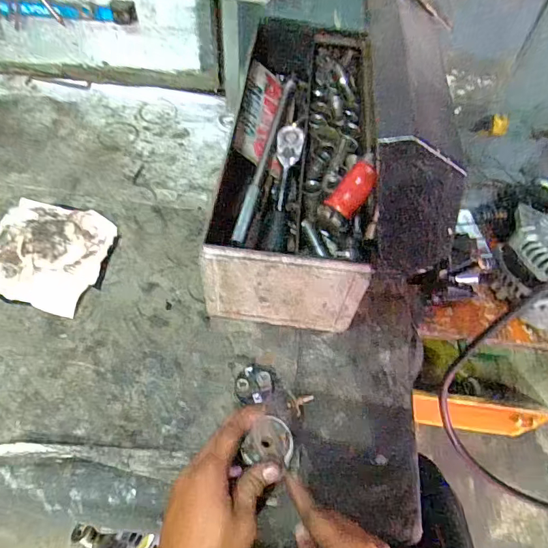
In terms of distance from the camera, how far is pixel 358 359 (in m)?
0.545

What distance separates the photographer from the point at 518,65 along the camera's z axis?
0.790 metres

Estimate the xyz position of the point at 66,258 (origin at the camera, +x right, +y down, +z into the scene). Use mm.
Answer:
(-291, -22, 600)

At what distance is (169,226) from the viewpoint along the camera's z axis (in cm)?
65.3

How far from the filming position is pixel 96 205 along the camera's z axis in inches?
26.12

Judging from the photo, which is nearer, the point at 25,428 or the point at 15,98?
the point at 25,428

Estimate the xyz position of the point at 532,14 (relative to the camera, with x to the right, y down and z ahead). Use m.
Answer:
(0.434, -0.437, 0.717)

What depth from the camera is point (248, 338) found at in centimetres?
55.7

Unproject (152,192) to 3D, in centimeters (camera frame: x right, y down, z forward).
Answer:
(-19.7, -13.2, 69.0)

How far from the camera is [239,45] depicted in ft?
2.176

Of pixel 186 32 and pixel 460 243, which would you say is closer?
pixel 460 243

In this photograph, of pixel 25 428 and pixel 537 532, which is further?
pixel 537 532

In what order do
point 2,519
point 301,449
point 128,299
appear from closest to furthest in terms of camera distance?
point 301,449 → point 128,299 → point 2,519

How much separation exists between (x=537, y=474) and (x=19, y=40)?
1467mm

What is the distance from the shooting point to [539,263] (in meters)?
0.584

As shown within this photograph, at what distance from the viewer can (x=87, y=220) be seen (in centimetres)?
63.6

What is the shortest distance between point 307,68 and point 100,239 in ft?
1.412

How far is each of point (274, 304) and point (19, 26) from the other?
0.693 m

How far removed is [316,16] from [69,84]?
0.489 m

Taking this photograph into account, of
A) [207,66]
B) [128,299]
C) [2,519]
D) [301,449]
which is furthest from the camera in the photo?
[2,519]

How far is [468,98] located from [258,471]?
81.9cm

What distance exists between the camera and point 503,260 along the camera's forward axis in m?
0.652

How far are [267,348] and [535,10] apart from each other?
2.342 ft
